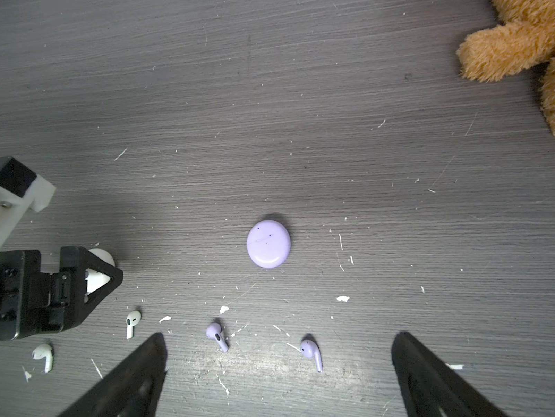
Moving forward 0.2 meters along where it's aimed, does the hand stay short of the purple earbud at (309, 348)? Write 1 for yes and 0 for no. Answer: 0
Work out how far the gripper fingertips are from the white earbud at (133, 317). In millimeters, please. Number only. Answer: 265
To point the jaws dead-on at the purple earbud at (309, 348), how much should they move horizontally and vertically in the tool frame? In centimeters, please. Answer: right: 3.1 and down: 13.9
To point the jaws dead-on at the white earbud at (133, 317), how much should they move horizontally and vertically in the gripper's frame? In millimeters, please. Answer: left: 175 and down: 145
